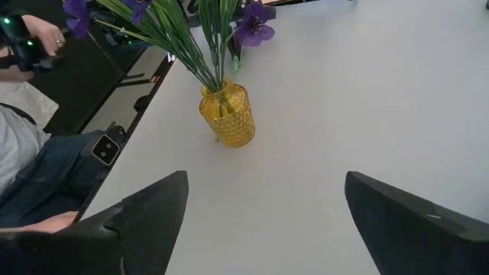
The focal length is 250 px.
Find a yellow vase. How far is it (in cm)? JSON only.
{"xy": [227, 114], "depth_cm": 33.7}
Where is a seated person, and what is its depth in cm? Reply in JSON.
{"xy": [34, 161], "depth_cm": 50.4}
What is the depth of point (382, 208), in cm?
8.2
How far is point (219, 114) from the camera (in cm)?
33.8
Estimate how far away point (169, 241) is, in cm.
8.7
